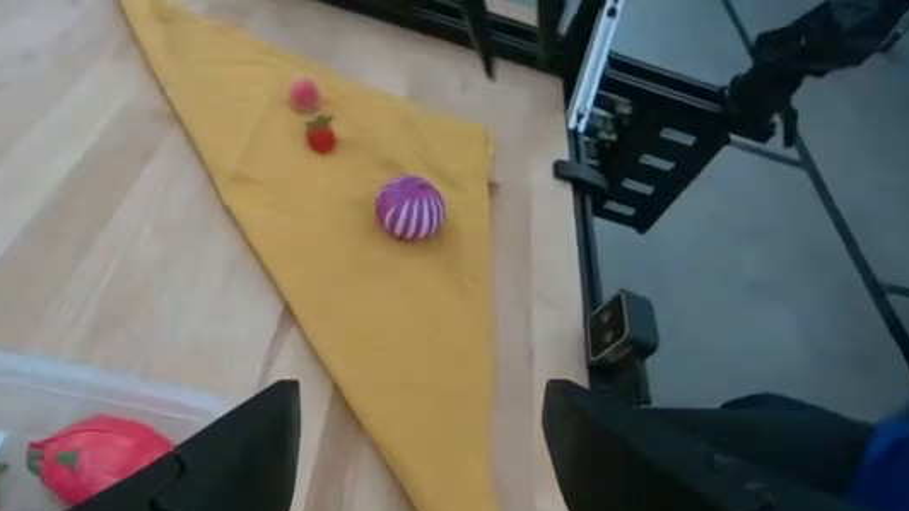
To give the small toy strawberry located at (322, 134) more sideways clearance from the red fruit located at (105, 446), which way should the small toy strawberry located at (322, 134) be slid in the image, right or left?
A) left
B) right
B
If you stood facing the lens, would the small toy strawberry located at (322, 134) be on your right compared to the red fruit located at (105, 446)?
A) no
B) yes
A
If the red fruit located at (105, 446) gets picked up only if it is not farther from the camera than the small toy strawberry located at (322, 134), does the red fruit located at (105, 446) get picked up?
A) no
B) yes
B
